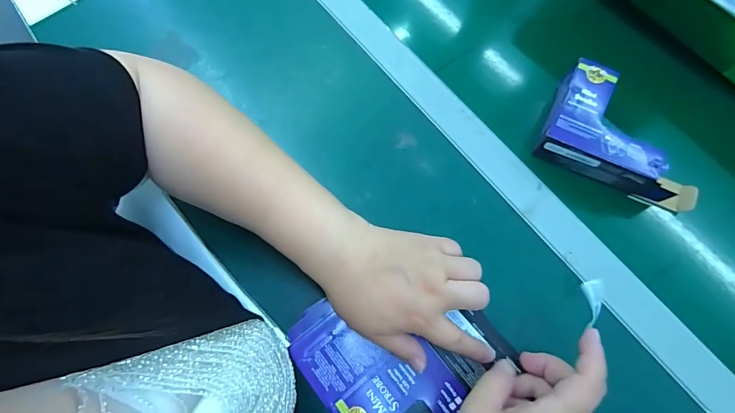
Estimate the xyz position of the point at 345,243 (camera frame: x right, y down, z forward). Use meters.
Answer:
(-0.016, 0.028, 0.297)

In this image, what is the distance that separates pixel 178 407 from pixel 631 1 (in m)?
0.583

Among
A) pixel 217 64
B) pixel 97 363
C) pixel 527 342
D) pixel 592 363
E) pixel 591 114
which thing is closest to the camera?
pixel 97 363

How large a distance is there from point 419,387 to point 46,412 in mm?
242

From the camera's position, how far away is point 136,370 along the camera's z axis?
213mm

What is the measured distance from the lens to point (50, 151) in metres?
0.226

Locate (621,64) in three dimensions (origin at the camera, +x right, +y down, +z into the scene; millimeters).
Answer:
(308, -172, 486)

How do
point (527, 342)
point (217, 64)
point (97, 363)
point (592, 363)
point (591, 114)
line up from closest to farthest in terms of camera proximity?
point (97, 363) < point (592, 363) < point (527, 342) < point (591, 114) < point (217, 64)

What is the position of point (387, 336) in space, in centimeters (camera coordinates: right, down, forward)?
(1.6, 10.1, 31.1)

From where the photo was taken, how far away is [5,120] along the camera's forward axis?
209 mm

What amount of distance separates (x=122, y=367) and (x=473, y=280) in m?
0.234

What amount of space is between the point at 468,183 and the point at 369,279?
6.45 inches

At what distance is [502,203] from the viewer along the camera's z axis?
1.294 feet

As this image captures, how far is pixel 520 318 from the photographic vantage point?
356mm

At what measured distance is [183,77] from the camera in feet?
1.038

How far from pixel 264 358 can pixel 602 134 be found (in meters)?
0.350

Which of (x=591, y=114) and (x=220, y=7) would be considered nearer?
(x=591, y=114)

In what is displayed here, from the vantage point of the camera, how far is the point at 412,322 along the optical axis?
0.978 ft

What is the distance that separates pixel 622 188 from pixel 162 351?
41.4 centimetres

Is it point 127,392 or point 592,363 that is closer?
point 127,392

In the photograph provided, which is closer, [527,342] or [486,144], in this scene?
[527,342]

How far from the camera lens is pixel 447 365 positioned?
332 millimetres

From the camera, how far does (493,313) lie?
35.8 centimetres
